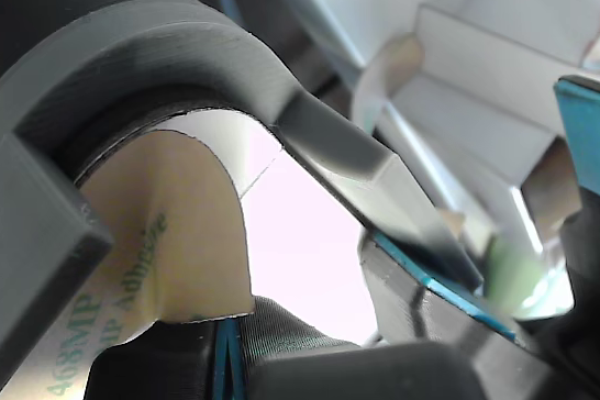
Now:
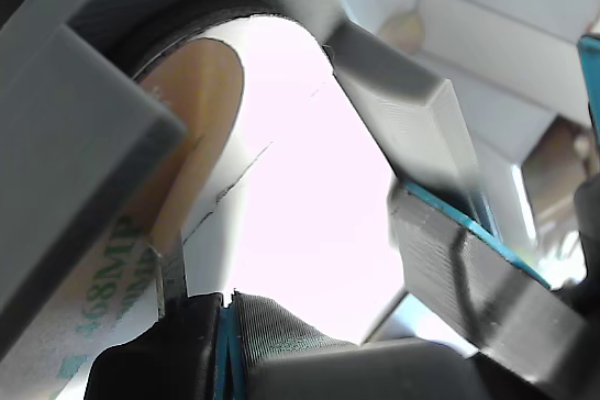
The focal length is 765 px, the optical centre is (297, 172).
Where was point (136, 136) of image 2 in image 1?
[67, 252]
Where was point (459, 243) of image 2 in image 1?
[418, 301]
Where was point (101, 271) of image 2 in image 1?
[67, 340]
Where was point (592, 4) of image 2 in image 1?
[594, 21]
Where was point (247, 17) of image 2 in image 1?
[185, 113]
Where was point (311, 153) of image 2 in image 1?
[269, 220]
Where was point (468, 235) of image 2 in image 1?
[427, 293]
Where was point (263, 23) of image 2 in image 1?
[202, 117]
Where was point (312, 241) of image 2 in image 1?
[280, 294]
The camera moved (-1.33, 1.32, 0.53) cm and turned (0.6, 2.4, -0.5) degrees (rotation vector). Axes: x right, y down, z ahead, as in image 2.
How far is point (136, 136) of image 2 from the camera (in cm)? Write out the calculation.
Same point in image 1: (67, 252)
Lens distortion: too large to triangulate
Depth by eye ≈ 7.6 cm
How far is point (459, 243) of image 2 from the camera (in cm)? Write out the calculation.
Same point in image 1: (418, 301)
Lens distortion: small
Corrected for the turn = (418, 301) rotated by (-0.6, -2.4, 0.5) degrees = (384, 309)
Parallax in x = 384 - 459 = -75 px
Pixels from centre = 384 - 297 = 87 px
Depth = (focal length * move right - pixels from centre * move ahead) / parallax = (765 * (-1.33) - 87 * 0.53) / (-75) = (-1017.45 - 46.11) / (-75) = -1063.56 / (-75) = 14.2 cm
